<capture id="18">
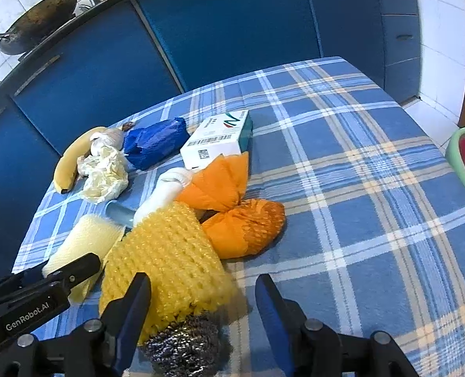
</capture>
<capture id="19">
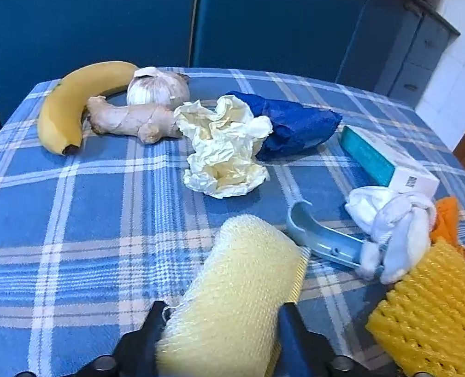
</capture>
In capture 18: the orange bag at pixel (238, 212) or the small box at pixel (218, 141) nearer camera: the orange bag
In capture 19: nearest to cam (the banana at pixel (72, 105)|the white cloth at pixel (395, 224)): the white cloth
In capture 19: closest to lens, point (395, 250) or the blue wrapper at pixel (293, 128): point (395, 250)
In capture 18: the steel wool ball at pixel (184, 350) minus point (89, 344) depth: 1.6 inches
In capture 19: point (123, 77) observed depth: 9.9 inches
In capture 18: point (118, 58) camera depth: 18.6 inches
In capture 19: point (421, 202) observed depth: 5.6 inches
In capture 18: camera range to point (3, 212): 20.5 inches
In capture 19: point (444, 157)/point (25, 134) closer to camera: point (25, 134)
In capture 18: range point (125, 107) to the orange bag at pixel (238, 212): 21.0 inches
